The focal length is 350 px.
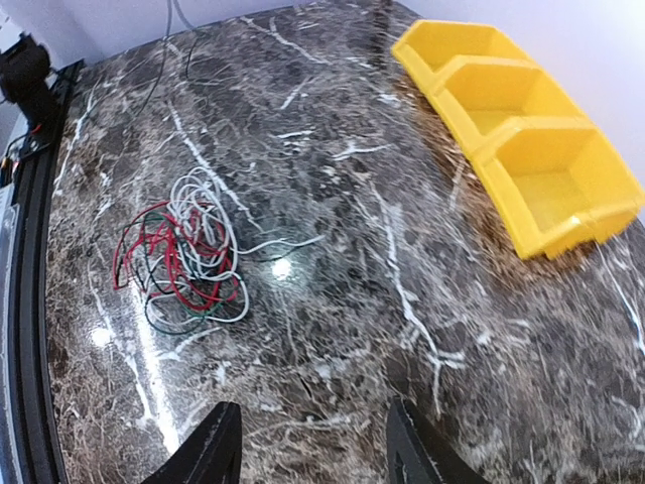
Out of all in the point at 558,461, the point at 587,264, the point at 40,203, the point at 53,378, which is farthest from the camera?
the point at 40,203

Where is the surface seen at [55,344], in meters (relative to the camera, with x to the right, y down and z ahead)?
(-0.244, 0.096, 0.255)

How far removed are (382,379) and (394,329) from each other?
43 millimetres

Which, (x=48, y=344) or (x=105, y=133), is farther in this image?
(x=105, y=133)

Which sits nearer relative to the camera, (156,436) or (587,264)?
(156,436)

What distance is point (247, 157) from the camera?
14.53 inches

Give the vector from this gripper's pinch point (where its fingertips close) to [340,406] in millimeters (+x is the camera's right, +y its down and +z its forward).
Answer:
(20, 70, 144)

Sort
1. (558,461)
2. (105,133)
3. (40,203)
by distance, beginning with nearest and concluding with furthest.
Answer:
(558,461)
(40,203)
(105,133)

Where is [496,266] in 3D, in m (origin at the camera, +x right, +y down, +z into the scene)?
(0.173, 0.023, 0.296)

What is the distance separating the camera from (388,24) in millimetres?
564

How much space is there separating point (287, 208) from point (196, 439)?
10.74 inches

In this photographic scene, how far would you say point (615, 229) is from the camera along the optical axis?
0.274 metres

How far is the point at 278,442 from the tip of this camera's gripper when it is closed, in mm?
162

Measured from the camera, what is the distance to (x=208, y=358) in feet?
0.841

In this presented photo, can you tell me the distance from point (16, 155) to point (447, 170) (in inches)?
24.39

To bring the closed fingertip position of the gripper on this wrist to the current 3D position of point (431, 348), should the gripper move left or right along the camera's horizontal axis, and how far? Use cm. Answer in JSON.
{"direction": "right", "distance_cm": 9.5}

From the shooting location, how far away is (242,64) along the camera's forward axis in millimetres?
482

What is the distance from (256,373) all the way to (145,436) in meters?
0.106

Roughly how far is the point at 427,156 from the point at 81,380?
0.419 meters

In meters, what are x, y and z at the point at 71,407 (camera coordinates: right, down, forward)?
(-0.211, 0.144, 0.226)

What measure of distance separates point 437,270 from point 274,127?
247 millimetres

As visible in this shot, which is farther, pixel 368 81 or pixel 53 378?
pixel 368 81

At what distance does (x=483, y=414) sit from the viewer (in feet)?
0.745

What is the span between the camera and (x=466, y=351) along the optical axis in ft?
0.840

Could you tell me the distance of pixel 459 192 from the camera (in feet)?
1.121

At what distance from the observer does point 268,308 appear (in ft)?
0.915

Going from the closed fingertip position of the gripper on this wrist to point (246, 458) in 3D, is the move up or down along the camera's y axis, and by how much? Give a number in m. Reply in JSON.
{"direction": "down", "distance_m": 0.105}
